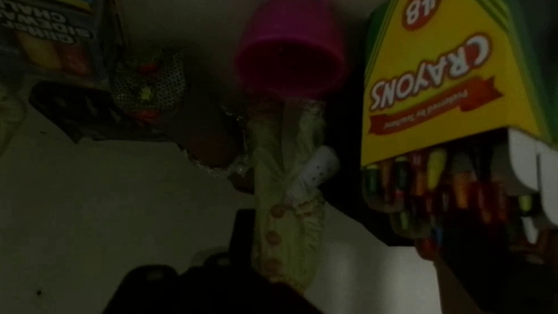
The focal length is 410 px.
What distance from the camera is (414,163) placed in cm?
17.4

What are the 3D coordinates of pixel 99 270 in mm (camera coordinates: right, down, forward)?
(-197, 124, 446)

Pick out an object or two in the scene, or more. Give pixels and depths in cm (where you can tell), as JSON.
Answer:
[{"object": "pink cup", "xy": [289, 45]}, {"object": "pale figurine", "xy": [286, 236], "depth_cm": 28.1}, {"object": "sidewalk chalk box", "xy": [35, 28], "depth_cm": 20.8}]

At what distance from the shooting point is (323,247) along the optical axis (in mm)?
527

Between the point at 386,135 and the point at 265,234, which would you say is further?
the point at 265,234

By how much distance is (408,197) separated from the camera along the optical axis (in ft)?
0.621

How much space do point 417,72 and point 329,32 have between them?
0.156 ft

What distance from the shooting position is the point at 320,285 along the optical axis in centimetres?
51.4

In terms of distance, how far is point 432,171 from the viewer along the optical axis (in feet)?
0.558

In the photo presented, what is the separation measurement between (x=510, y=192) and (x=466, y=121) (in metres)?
0.030

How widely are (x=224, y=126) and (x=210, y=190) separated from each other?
20.0 centimetres

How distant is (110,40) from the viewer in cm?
23.2

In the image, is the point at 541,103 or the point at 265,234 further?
the point at 265,234

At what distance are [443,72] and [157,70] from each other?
0.157 m

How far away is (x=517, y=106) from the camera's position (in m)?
0.146

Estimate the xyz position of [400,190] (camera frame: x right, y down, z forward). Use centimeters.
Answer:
(5.4, 1.5, 18.3)

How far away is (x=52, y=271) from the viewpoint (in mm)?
435

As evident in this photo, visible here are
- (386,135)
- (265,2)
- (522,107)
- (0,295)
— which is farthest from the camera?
(0,295)
